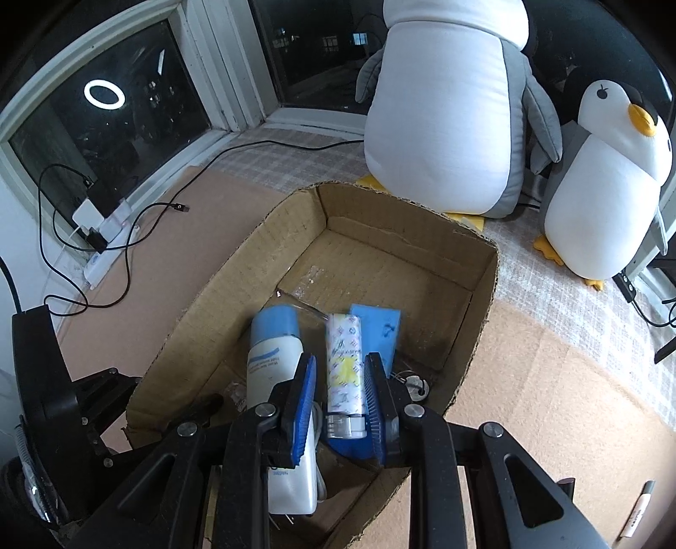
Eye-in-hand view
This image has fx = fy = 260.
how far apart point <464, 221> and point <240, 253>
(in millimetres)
215 mm
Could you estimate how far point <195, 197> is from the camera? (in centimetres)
34.6 cm
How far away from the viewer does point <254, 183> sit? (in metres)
0.329 m
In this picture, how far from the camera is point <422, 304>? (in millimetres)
203 mm
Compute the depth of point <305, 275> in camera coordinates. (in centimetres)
23.2 cm
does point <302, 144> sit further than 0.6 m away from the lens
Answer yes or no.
No
